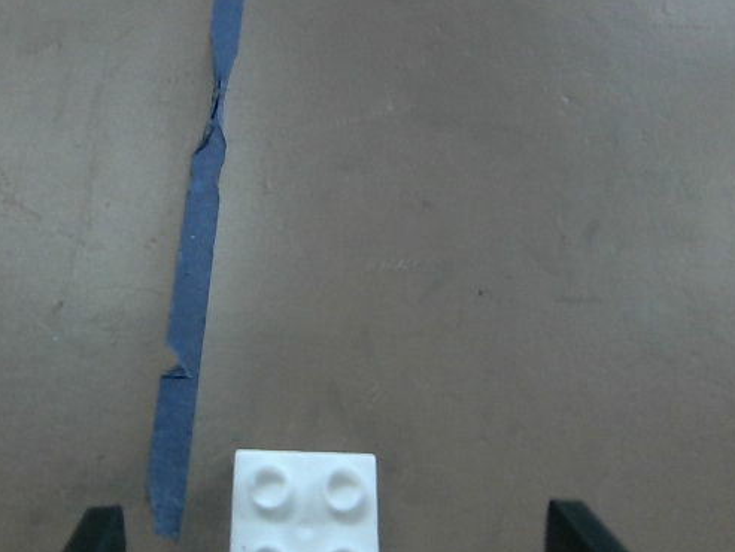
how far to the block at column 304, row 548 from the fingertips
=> Close to 1.5 cm.
